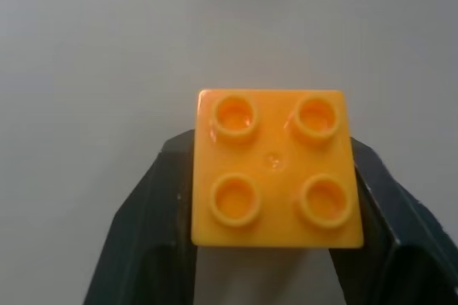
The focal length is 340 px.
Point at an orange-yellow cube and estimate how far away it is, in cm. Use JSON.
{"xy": [273, 166], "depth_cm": 7.0}
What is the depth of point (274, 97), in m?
0.076
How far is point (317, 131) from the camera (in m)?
0.074
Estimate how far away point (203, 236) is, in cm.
6.6
